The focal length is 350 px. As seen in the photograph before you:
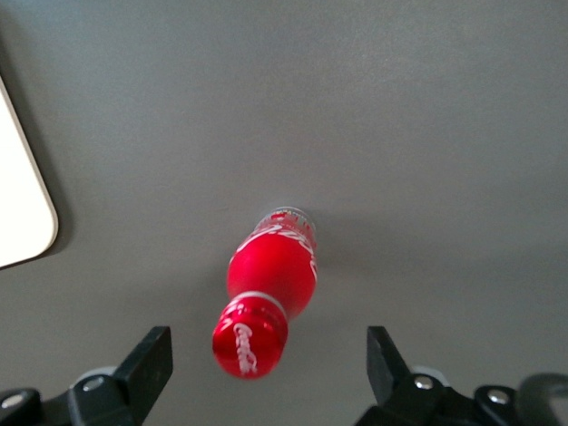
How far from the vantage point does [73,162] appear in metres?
0.309

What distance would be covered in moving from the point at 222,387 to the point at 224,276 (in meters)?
0.111

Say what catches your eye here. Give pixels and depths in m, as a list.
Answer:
- coke bottle [269, 287]: 0.155 m

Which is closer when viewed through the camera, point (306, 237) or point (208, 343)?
point (306, 237)

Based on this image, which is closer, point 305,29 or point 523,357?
point 305,29

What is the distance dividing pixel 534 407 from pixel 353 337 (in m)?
0.175

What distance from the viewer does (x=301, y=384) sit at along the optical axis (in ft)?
1.073

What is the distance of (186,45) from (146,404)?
10.58 inches

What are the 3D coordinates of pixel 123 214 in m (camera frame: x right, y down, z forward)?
(-0.143, 0.001, 0.313)

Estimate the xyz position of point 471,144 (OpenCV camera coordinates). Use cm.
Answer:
(15.5, -5.7, 28.7)

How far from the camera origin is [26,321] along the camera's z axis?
1.092 ft

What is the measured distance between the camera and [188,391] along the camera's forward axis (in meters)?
0.334

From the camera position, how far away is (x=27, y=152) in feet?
1.005

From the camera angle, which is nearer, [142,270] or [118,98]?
[118,98]

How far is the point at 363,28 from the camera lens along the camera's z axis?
0.278 meters

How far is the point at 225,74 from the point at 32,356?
0.325 m

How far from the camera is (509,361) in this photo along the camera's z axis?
1.023 ft

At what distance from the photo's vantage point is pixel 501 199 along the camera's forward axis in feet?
0.958
